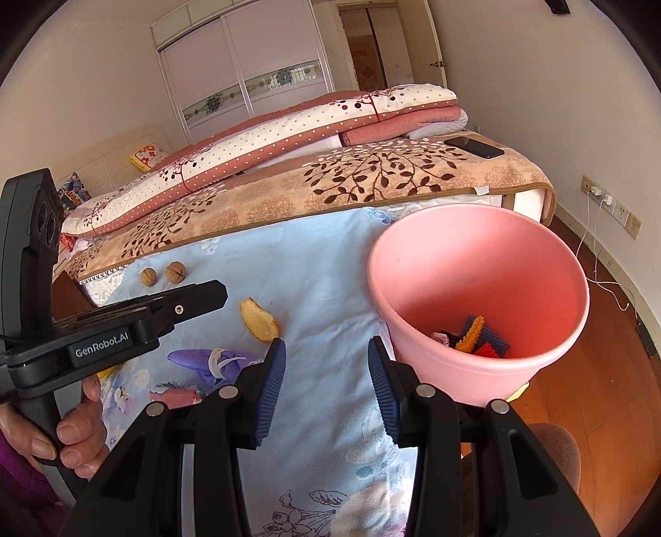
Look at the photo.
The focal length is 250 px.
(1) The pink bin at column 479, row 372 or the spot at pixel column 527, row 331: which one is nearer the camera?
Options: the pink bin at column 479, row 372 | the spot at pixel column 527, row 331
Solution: the pink bin at column 479, row 372
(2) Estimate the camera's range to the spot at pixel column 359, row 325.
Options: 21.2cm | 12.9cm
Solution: 21.2cm
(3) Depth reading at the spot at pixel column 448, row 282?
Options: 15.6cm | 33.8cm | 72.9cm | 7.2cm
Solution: 33.8cm
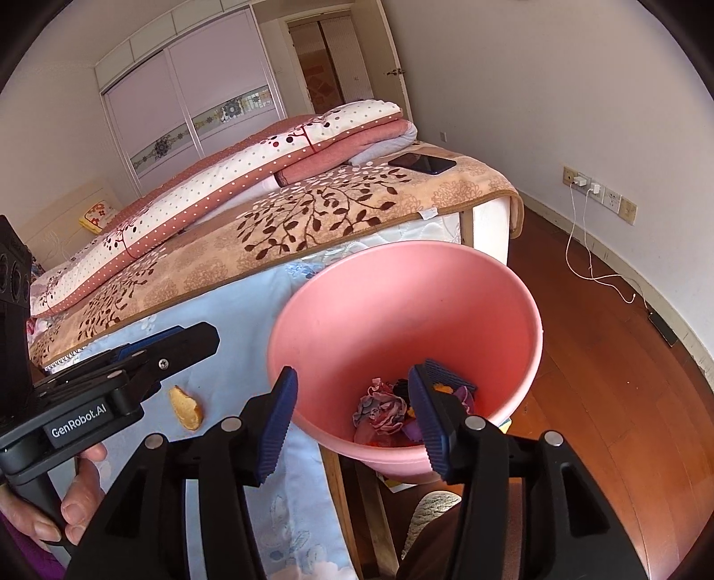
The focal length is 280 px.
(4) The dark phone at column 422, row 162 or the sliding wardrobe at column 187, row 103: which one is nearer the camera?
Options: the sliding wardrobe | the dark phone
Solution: the dark phone
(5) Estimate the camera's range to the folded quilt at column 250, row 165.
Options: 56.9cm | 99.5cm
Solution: 56.9cm
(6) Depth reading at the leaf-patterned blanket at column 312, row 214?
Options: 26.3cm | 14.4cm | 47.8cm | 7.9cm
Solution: 47.8cm
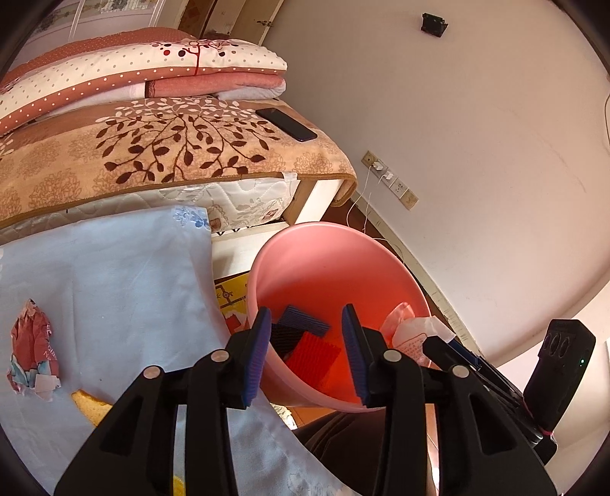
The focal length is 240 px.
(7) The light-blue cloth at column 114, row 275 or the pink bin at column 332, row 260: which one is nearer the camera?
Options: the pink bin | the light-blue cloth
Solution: the light-blue cloth
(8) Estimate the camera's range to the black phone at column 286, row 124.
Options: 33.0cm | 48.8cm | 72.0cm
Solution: 48.8cm
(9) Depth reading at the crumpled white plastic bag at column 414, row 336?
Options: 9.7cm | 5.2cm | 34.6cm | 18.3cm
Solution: 18.3cm
